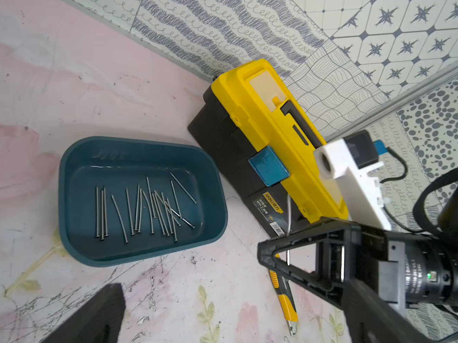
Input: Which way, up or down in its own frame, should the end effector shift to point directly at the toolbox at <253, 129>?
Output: down
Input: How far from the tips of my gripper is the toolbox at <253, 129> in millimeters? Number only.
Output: 343
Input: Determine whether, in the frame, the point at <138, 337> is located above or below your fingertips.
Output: below
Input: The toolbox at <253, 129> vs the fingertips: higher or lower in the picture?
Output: higher
